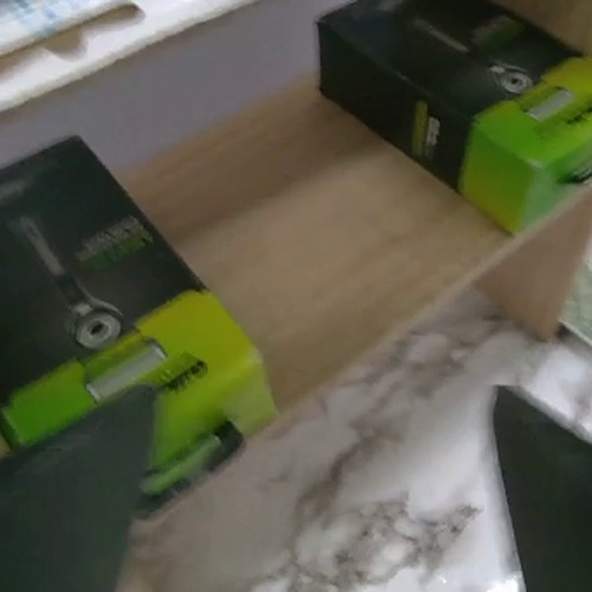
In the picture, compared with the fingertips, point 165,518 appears lower.
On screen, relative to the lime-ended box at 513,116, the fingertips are lower.
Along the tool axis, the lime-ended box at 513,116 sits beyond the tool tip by 9.5 inches.
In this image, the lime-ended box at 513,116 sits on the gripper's right.
